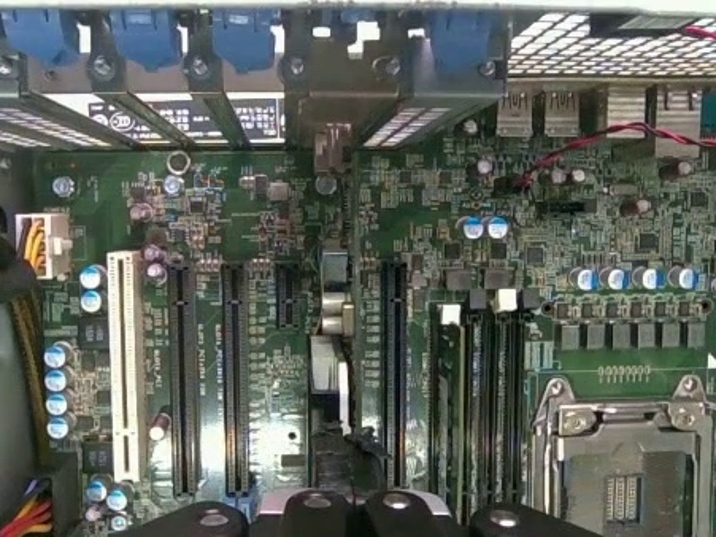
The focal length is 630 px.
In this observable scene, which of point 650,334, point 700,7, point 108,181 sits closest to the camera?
point 700,7

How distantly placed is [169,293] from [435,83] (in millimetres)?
142

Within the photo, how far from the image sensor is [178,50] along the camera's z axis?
0.397 ft

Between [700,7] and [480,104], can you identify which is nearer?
[700,7]

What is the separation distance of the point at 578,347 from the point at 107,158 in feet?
0.65

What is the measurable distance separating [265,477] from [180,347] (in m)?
0.06

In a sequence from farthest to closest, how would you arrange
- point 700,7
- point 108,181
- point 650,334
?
1. point 650,334
2. point 108,181
3. point 700,7

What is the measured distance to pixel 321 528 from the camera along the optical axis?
0.10m

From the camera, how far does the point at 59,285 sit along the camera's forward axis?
23.1 centimetres

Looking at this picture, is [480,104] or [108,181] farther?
[108,181]

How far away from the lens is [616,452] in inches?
10.20

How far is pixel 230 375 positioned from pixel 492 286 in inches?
4.22

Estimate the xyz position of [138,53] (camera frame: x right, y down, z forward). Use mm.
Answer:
(-43, -42, 118)

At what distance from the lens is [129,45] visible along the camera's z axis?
0.380 feet

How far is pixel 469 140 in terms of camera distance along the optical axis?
244 millimetres

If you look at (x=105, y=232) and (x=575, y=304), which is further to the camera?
(x=575, y=304)

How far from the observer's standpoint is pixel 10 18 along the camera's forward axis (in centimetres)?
11.0

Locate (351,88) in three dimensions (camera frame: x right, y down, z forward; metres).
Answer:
(-0.001, -0.038, 0.133)

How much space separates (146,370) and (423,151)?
13.6 cm

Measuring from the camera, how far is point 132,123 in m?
0.17

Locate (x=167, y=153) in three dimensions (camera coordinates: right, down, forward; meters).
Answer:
(-0.072, -0.044, 0.232)

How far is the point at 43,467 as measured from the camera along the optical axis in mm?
225

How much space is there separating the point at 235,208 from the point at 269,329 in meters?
0.05
